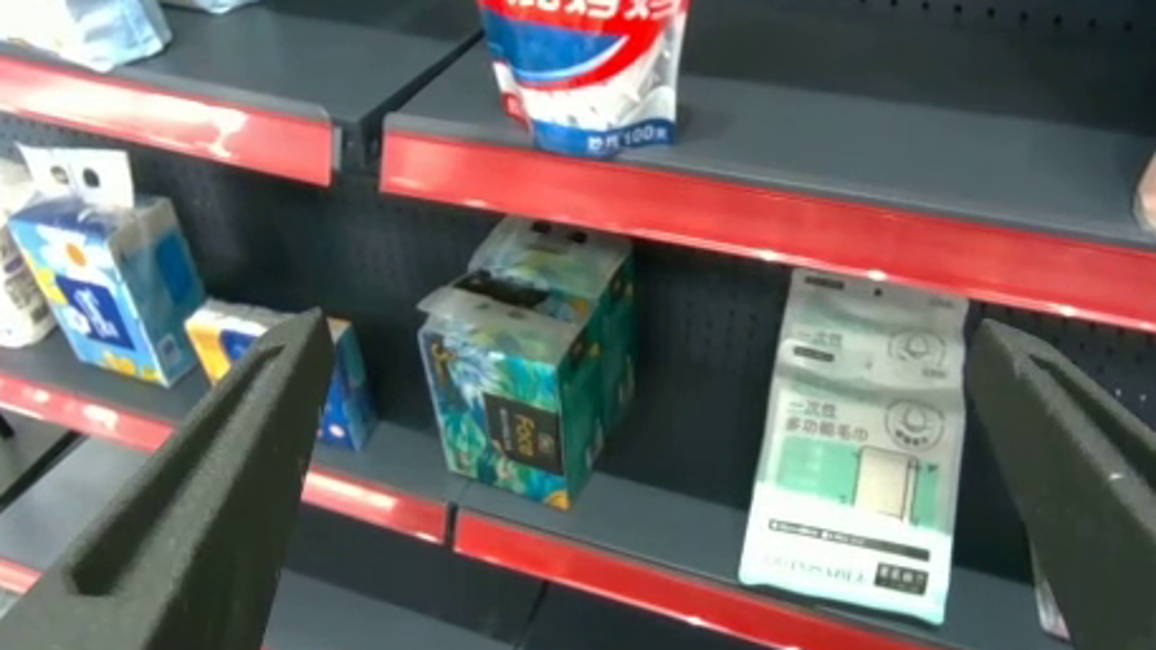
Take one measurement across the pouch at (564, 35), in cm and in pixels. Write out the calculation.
Actual span ~ 12.0 cm
Opposite edges: (484, 35), (684, 35)
Apparent span = 684 - 484 = 200 px
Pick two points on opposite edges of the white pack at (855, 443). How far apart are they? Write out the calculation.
Actual span ~ 16.6 cm
Opposite edges: (764, 427), (958, 462)
Apparent span = sqrt((958 - 764)**2 + (462 - 427)**2) = 197 px
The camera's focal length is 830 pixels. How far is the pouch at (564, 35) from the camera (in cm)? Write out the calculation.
Depth = focal length * actual span / apparent span = 830 * 12.0 / 200 = 49.8 cm
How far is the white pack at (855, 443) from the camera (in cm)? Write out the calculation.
Depth = focal length * actual span / apparent span = 830 * 16.6 / 197 = 69.9 cm
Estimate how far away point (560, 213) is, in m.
0.504
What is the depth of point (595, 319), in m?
0.705
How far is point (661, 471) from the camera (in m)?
0.802
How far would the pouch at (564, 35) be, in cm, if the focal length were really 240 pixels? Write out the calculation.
Depth = focal length * actual span / apparent span = 240 * 12.0 / 200 = 14.4 cm
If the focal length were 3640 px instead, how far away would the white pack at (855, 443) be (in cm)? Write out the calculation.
Depth = focal length * actual span / apparent span = 3640 * 16.6 / 197 = 306.7 cm
